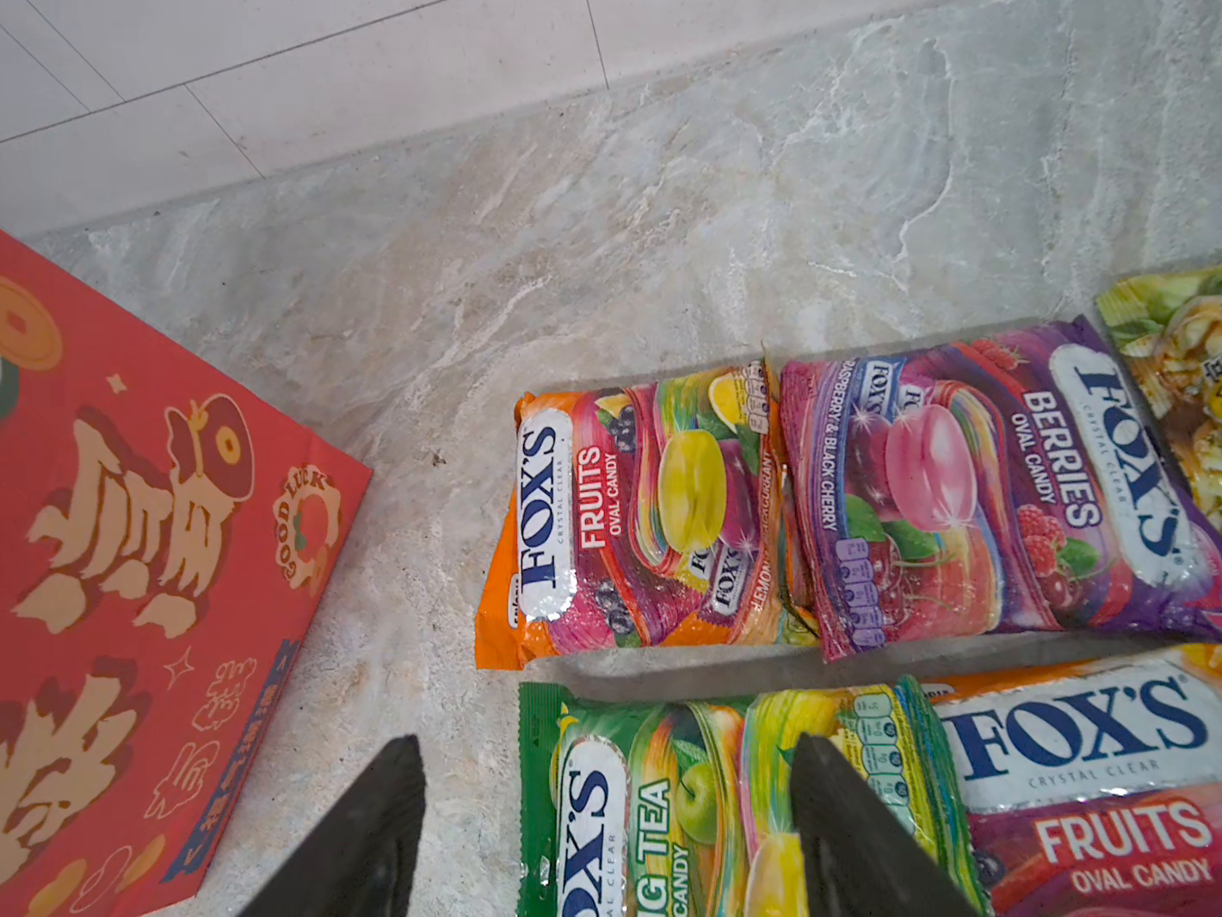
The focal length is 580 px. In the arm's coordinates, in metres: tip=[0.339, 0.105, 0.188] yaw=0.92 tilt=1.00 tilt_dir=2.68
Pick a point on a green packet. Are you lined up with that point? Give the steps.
Green packet: at (653, 803)
Spot straight below the gripper: (694, 775)
Offset right in the image ≈ -0.014 m
Offset up in the image ≈ -0.008 m
Image right, in the arm's axes = (cos(yaw), sin(yaw)) = (cos(0.92), sin(0.92)) = (0.606, 0.796)
Image up, in the arm's axes = (-sin(yaw), cos(yaw)) = (-0.796, 0.606)
Move = offset right × image right + offset up × image up = -0.014 × (0.606, 0.796) + (-0.008) × (-0.796, 0.606) = (-0.002, -0.016) m
New position = tip + move = (0.339, 0.105) + (-0.002, -0.016) = (0.337, 0.089) m
Distance to move = √((-0.002)² + (-0.016)²) = 0.016 m
Lined up (within 0.02 m)? 0.016 < 0.02, so yes
